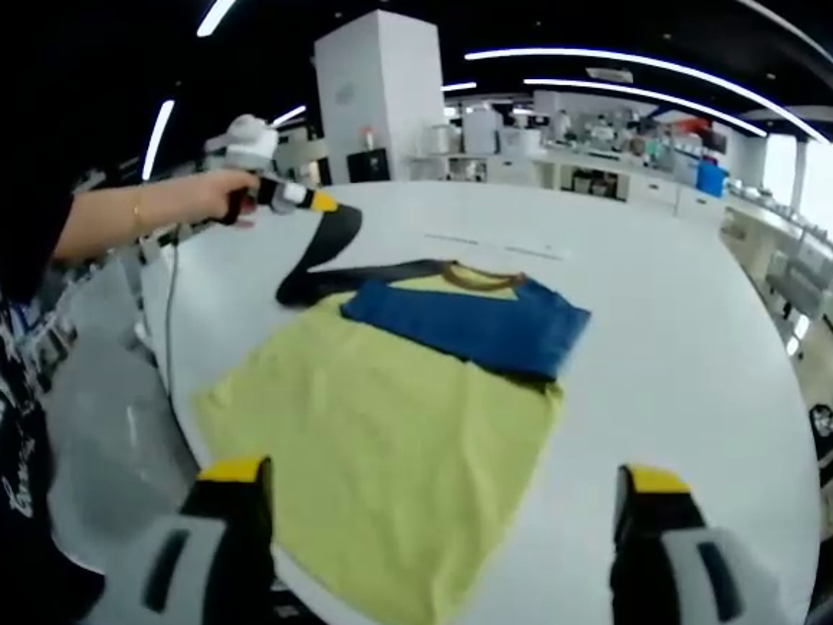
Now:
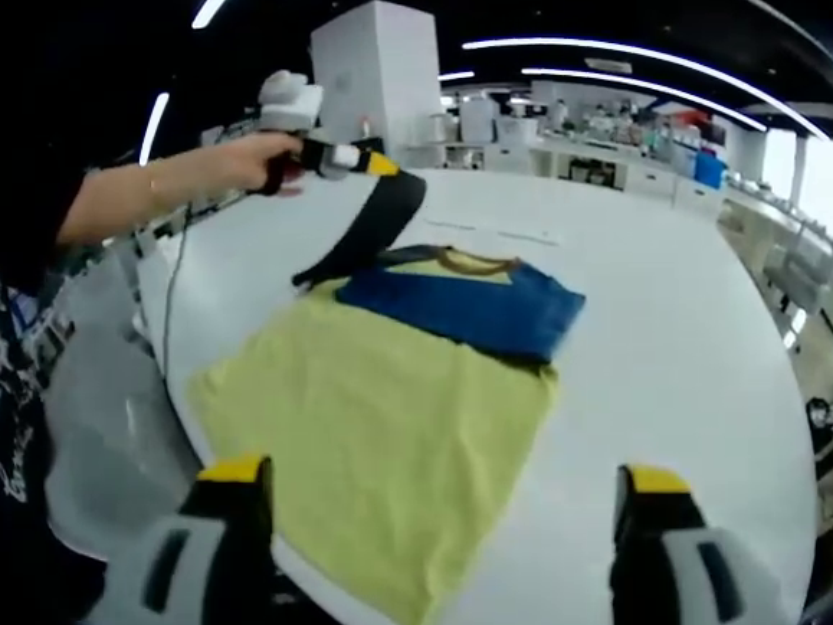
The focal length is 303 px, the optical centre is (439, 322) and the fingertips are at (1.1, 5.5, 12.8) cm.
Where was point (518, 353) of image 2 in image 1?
[523, 371]
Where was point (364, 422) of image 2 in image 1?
[369, 439]
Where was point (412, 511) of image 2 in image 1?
[416, 527]
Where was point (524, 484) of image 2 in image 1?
[529, 501]
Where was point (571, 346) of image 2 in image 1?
[576, 362]
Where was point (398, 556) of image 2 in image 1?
[403, 570]
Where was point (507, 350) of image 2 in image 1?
[511, 368]
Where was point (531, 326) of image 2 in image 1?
[536, 343]
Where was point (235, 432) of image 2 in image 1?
[239, 446]
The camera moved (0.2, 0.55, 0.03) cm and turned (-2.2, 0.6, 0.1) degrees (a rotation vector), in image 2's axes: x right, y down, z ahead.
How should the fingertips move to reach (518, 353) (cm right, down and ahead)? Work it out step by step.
In image 1: (523, 371)
Lens distortion: small
With the camera's turn undone = (523, 371) rotated by (2.2, -0.6, -0.1) degrees = (519, 359)
Parallax in y = 359 - 353 = 6 px, too small to triangulate
Estimated depth: about 28.9 cm
Right of the camera: about 7.8 cm
Down from the camera: about 3.1 cm
From the fingertips = (right, down, depth) - fingertips = (7.8, 3.1, 28.9) - (1.1, 5.5, 12.8) = (6.7, -2.4, 16.1) cm
Is that point where the fingertips would close? no
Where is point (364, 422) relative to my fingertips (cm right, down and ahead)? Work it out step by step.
In image 1: (369, 439)
Lens distortion: small
With the camera's turn undone = (369, 439) rotated by (2.2, -0.6, -0.1) degrees = (367, 426)
Parallax in y = 426 - 422 = 4 px, too small to triangulate
Estimated depth: about 24.8 cm
Right of the camera: about -6.5 cm
Down from the camera: about 8.8 cm
From the fingertips = (right, down, depth) - fingertips = (-6.5, 8.8, 24.8) - (1.1, 5.5, 12.8) = (-7.6, 3.3, 12.0) cm
Is that point where the fingertips would close? no
